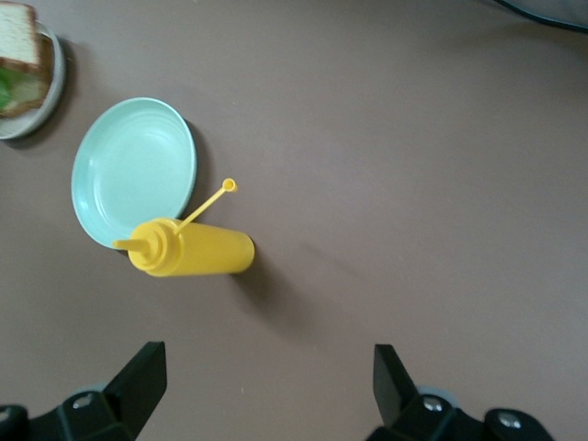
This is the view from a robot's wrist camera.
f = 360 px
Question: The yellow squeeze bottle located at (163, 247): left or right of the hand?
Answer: left

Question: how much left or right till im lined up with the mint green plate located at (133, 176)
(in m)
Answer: left by 0.202 meters

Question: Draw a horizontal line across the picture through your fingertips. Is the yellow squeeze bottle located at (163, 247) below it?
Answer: no

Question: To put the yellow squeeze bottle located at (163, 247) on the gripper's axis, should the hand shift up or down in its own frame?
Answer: up

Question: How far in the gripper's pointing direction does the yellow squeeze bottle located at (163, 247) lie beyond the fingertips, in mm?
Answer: about 108 millimeters

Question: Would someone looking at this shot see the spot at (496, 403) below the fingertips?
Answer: yes

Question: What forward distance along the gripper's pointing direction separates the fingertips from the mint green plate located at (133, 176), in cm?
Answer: about 32.0 centimeters

